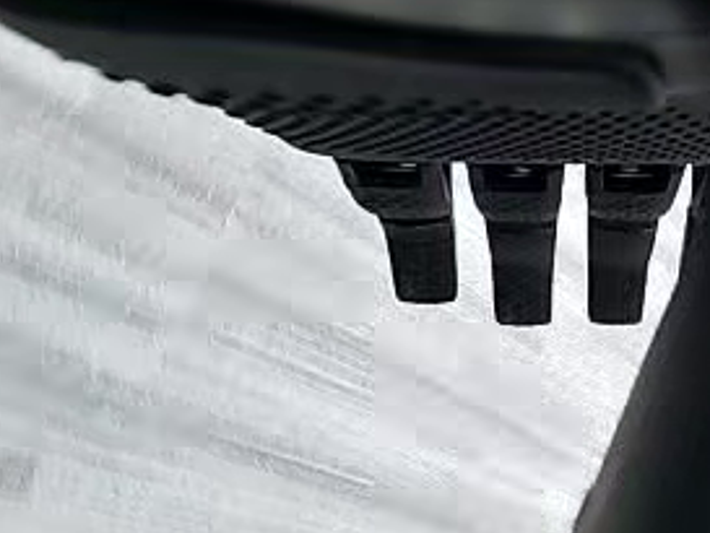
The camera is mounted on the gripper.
Q: Give the depth of the spot at (615, 497) relative to the camera.
(A) 133 millimetres
(B) 67 millimetres
A: (B)
Q: Give me the range from the camera to the spot at (339, 435).
(A) 1126 millimetres
(B) 764 millimetres
A: (B)
Q: What distance separates the spot at (341, 315) from the camera?
(A) 1882 millimetres
(B) 751 millimetres
(C) 1189 millimetres
A: (B)
Q: The spot at (308, 133) and the spot at (214, 518): which of them is farther from the lens?
(A) the spot at (214, 518)
(B) the spot at (308, 133)
A: (A)
Q: I'm wondering how far the spot at (615, 497) is from the spot at (339, 435).
(A) 444 millimetres
(B) 278 millimetres
(C) 711 millimetres
(D) 174 millimetres
A: (C)
Q: Work out how far the spot at (308, 133) is from the spot at (529, 94).
(A) 13 millimetres
(B) 7 millimetres
(C) 27 millimetres
(D) 3 millimetres
A: (C)
Q: Please estimate how far the spot at (214, 518) lies from the spot at (341, 315).
(A) 204 millimetres
(B) 137 millimetres
A: (A)
